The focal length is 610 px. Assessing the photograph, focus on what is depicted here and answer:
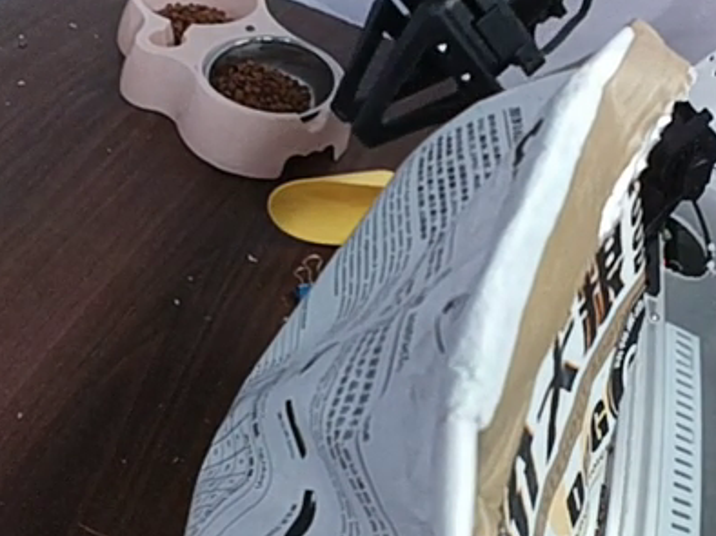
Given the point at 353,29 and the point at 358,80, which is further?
the point at 353,29

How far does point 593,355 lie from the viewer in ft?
0.706

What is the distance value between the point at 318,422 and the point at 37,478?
8.96 inches

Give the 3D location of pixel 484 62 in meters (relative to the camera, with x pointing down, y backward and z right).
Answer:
(-0.105, -0.297, 0.063)

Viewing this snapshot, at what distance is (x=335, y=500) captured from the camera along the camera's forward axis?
0.483 feet

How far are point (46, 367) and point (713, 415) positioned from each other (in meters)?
0.501

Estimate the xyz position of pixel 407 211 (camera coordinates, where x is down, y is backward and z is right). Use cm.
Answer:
(-2.2, -23.6, 1.9)

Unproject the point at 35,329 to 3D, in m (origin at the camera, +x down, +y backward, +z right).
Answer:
(0.040, -0.362, -0.211)

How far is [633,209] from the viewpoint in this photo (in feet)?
0.711

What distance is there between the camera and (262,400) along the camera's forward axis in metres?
0.219

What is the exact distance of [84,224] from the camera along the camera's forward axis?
424 mm

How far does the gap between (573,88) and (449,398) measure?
0.347ft

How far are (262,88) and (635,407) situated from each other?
40.6cm

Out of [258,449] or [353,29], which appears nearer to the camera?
[258,449]

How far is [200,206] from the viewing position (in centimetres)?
46.2

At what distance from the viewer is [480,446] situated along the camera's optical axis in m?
0.085

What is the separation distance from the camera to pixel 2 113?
0.474 meters

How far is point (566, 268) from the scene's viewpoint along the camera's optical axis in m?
0.128

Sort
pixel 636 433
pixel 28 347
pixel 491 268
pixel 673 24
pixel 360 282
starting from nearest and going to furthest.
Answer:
1. pixel 491 268
2. pixel 360 282
3. pixel 28 347
4. pixel 636 433
5. pixel 673 24

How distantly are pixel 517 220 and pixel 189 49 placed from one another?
46.0cm

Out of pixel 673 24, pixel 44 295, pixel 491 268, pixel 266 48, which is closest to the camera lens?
pixel 491 268

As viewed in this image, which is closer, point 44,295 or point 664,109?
point 664,109

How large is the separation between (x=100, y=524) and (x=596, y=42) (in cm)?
71.1
